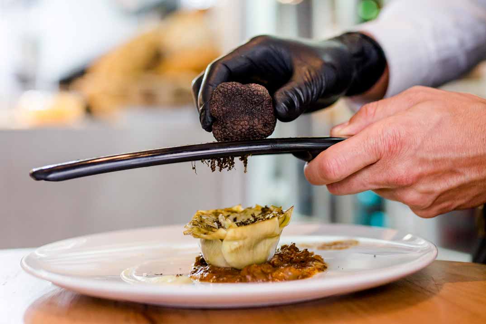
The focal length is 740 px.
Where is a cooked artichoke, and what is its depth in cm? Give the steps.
Position in the image: (239, 234)
Opposite edges: (184, 234), (288, 223)
Apparent size = √((288 − 184)² + (234 − 223)²) = 105 px
True size ≈ 6.9 cm
Depth = focal length × true size / apparent size = 740 × 6.9 / 105 = 48.6 cm
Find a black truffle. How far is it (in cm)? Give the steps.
Position in the image: (241, 112)
Opposite edges: (209, 105), (276, 119)
Apparent size = √((276 − 209)² + (119 − 105)²) = 68 px
True size ≈ 4.6 cm
Depth = focal length × true size / apparent size = 740 × 4.6 / 68 = 50.1 cm
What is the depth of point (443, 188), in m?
0.532
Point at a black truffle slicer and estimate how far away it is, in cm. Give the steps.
Position in the image: (183, 154)
Opposite edges: (30, 173), (343, 139)
Apparent size = √((343 − 30)² + (173 − 139)²) = 315 px
True size ≈ 19.1 cm
Depth = focal length × true size / apparent size = 740 × 19.1 / 315 = 44.9 cm
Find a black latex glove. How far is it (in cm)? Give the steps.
Position in the image: (296, 72)
Opposite edges: (192, 85), (385, 61)
Apparent size = √((385 − 192)² + (85 − 61)²) = 194 px
True size ≈ 15.1 cm
Depth = focal length × true size / apparent size = 740 × 15.1 / 194 = 57.6 cm
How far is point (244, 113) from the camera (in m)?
0.494
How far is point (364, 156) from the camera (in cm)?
50.0
